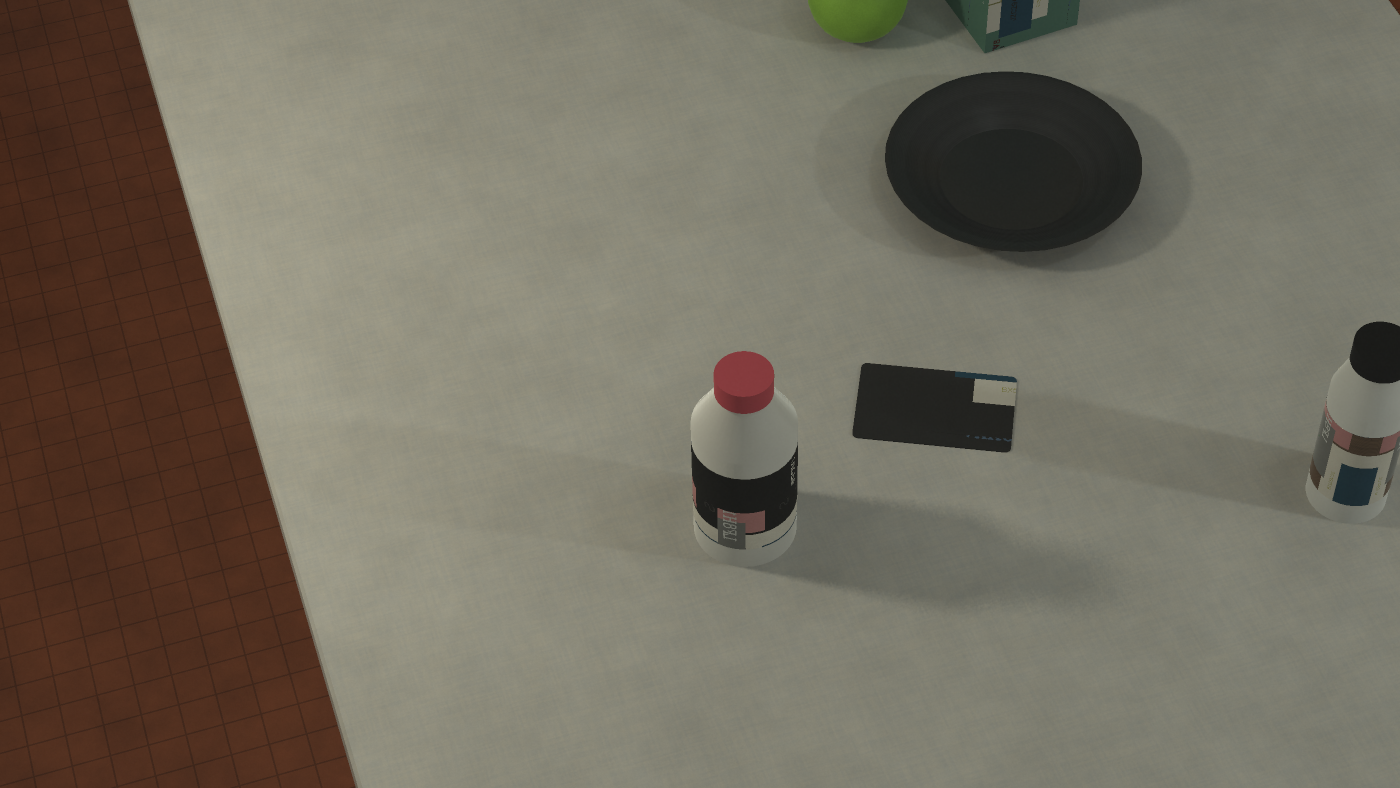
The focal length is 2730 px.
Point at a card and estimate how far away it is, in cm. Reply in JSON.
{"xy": [935, 407], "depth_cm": 149.1}
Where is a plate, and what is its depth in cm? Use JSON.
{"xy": [1013, 161], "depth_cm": 161.0}
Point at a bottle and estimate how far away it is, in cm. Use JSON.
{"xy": [744, 464], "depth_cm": 135.9}
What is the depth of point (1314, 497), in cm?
143.8
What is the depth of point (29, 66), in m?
2.930
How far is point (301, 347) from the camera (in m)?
1.529
